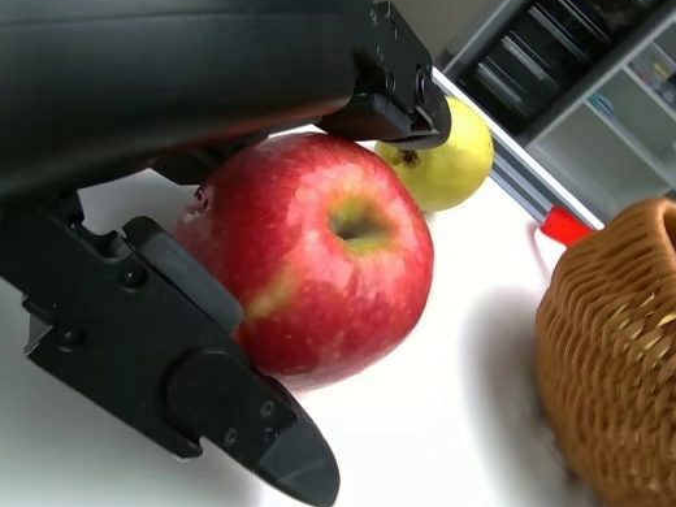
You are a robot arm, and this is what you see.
**Question:** what depth is the red apple at pixel <317, 254> at
(in metres) Round it.
**Answer:** 0.11

**Question:** Compute the depth of the wicker basket at pixel <655, 371> in camera coordinates. (in metres) Round it.
**Answer:** 0.16

**Question:** Guess how far the surface at <631, 167> is from the lens. (in metres) Round it.
**Answer:** 3.40

**Question:** Length of the straight line joining the red apple at pixel <317, 254> and the wicker basket at pixel <655, 371>, in metres? Round it.
**Answer:** 0.13

**Question:** Can you estimate how far the surface at <631, 167> is from the surface at <61, 345>, in metres? Round it.
**Answer:** 3.94

